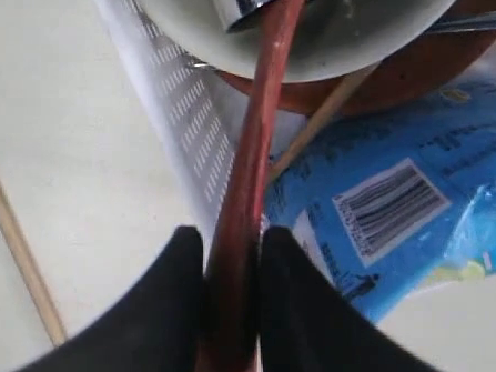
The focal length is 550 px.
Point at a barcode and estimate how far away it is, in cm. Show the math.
Location: (382, 211)
Endpoints: (348, 233), (434, 186)
Size in pixels = √((434 - 348)² + (233 - 186)²) = 98 px
True size ≈ 2.7 cm
Distance from the camera = focal length · true size / size in pixels = 550 · 2.7 / 98 = 15.2 cm
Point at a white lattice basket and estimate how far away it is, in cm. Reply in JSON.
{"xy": [194, 112], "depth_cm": 21.8}
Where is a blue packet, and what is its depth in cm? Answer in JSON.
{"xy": [454, 179], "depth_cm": 14.8}
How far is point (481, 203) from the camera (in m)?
0.137
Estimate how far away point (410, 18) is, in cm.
16.0
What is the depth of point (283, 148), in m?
0.257
